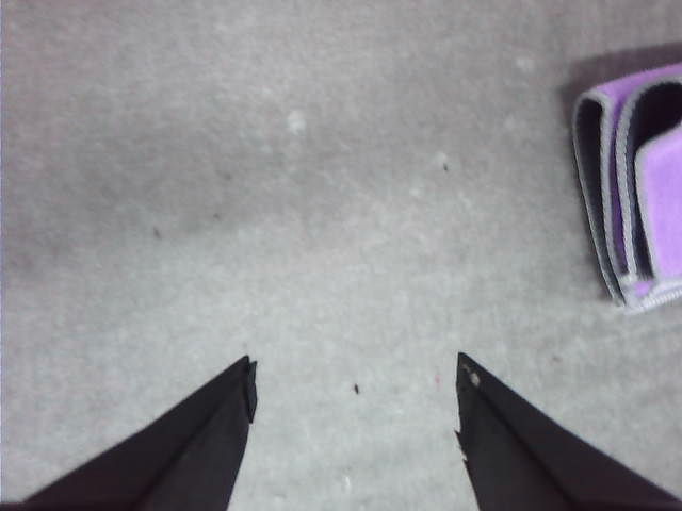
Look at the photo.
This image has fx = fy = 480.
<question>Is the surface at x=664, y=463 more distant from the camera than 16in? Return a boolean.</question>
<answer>false</answer>
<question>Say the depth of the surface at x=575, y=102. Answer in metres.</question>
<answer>about 0.261m</answer>
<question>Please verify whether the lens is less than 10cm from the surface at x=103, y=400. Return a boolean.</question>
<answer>false</answer>
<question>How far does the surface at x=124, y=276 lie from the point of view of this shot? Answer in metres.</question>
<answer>about 0.231m</answer>
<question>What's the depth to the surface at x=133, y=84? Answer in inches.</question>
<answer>about 9.0in</answer>
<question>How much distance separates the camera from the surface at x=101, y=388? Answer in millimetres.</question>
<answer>about 231mm</answer>
